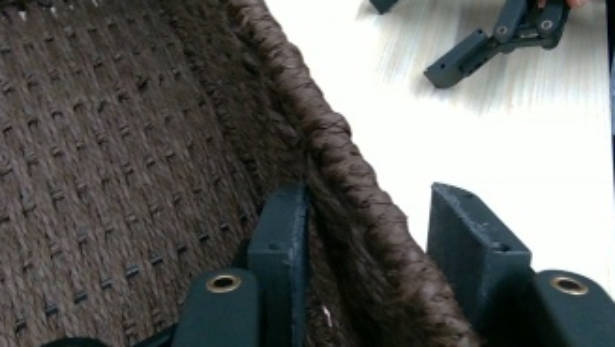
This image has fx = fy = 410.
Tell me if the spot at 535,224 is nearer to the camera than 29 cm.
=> yes
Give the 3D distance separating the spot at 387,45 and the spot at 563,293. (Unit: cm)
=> approximately 23.8 cm
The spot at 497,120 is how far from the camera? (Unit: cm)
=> approximately 24.7 cm
